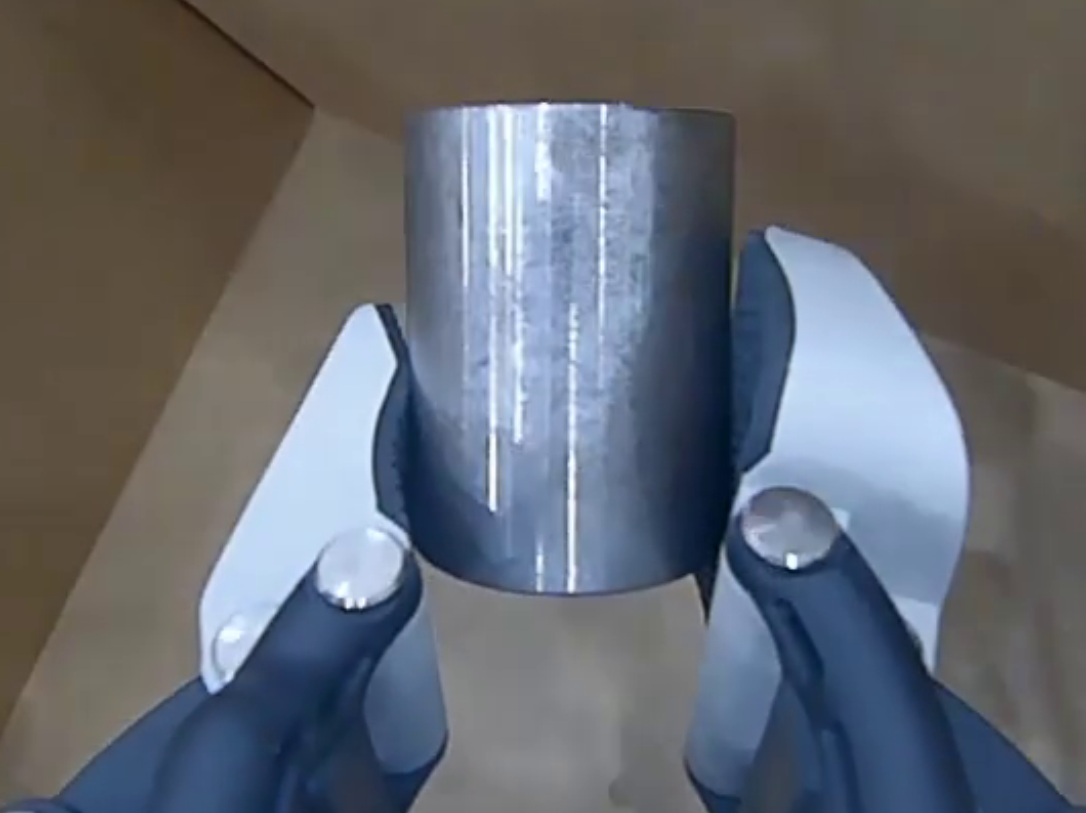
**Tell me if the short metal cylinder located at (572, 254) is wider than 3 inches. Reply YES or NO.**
NO

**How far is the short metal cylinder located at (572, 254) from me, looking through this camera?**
4.0 inches

